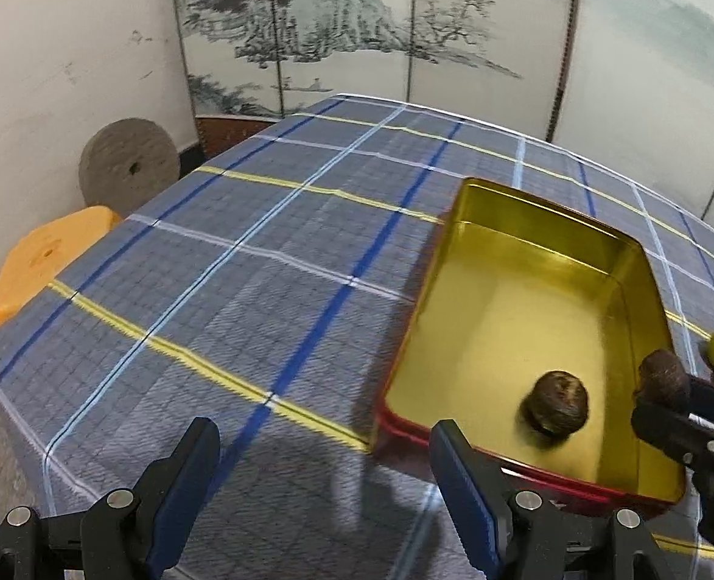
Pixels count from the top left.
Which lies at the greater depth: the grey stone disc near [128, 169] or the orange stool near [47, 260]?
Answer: the grey stone disc
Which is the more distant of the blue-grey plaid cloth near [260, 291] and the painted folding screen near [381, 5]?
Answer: the painted folding screen
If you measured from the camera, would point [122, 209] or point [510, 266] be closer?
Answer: point [510, 266]
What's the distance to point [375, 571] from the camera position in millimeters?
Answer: 136 millimeters
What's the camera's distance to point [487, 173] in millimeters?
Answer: 421 millimeters
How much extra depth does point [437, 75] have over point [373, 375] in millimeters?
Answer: 754 millimeters
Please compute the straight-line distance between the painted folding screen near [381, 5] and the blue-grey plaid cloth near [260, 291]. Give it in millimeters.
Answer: 1118 millimeters
